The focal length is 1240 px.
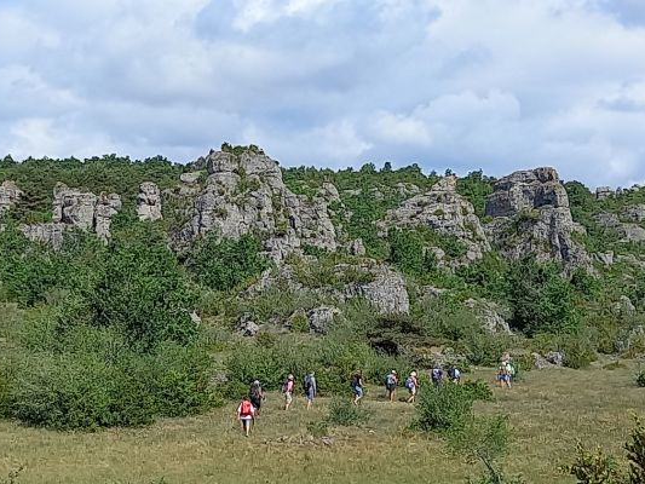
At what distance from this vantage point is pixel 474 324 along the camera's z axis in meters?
57.6

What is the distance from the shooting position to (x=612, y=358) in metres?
54.7

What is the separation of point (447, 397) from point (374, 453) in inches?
185

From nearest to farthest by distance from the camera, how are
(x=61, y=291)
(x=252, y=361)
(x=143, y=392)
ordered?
1. (x=143, y=392)
2. (x=252, y=361)
3. (x=61, y=291)

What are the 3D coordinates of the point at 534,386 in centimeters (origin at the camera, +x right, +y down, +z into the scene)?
(680, 471, 4109)

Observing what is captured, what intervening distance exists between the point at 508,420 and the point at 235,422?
21.5ft

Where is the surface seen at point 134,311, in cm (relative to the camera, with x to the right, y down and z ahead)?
(-721, 266, 4675)

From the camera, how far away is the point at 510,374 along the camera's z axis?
4127 centimetres

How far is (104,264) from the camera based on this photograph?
234 feet

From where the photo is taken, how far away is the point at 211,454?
23293mm

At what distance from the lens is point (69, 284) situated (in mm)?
63730

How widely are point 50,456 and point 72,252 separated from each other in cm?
5548

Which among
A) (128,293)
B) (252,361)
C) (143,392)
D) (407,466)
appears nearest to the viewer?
(407,466)

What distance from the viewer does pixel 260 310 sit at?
61.3 metres

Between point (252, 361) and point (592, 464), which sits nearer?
point (592, 464)

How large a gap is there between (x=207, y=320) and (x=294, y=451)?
126 ft

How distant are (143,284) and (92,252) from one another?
98.0ft

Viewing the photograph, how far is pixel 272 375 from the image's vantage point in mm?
39111

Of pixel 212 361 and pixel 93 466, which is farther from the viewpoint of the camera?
pixel 212 361

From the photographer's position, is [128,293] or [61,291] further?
[61,291]

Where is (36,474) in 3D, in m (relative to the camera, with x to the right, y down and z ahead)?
(-4.88, 3.97, 20.70)

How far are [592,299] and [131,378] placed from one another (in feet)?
159

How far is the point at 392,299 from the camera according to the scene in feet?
224
